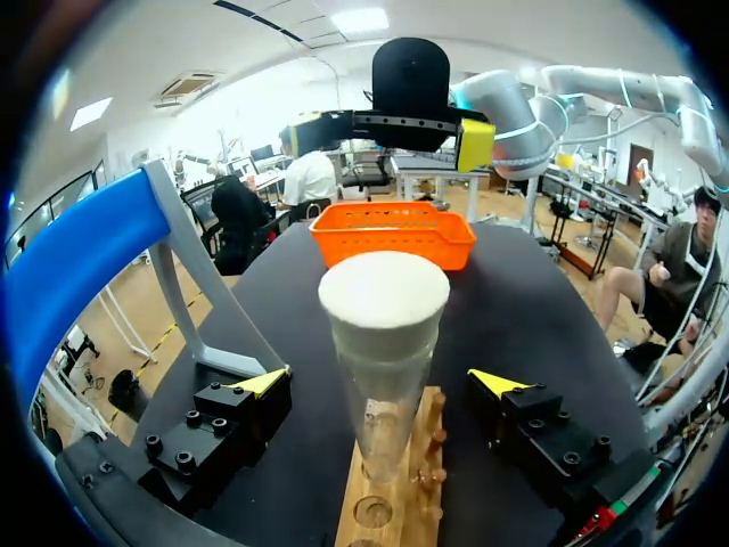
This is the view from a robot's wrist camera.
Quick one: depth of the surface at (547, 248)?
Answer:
I'd say 185.1 cm.
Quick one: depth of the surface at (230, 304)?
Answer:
I'd say 20.0 cm.
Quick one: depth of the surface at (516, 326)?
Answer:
I'd say 30.9 cm.
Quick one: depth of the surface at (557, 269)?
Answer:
I'd say 41.6 cm.
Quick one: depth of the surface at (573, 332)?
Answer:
I'd say 28.0 cm.
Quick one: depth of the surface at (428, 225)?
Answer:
I'd say 51.5 cm.
